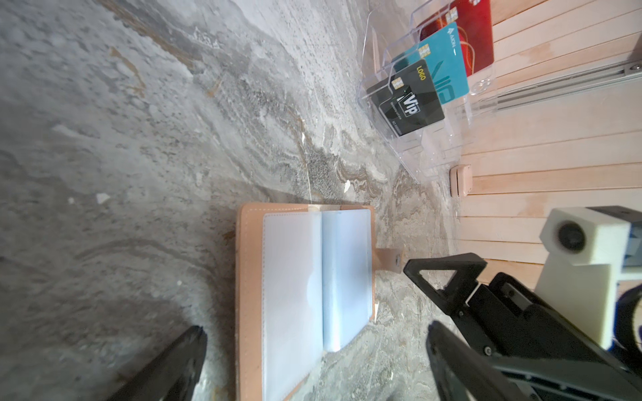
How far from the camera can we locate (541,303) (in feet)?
0.569

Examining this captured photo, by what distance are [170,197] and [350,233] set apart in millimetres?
123

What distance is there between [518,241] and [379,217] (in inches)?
24.63

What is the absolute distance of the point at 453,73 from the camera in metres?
0.220

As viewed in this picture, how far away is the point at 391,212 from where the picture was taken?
0.873 feet

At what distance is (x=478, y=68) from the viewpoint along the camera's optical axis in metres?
0.229

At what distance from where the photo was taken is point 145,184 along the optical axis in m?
0.088

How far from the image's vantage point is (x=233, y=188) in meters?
0.116

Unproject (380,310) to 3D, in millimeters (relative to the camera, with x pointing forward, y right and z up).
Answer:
(241, 70, -106)

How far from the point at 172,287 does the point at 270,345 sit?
54 millimetres

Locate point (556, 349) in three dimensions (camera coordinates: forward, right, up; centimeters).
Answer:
(15.3, 16.4, -9.1)

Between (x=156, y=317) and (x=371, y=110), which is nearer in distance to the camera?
(x=156, y=317)

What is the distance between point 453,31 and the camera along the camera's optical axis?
188mm

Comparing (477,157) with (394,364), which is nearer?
(394,364)

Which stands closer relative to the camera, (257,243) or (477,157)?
(257,243)

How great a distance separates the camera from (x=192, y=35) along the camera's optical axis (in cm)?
10.2

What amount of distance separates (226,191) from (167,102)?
0.139 ft
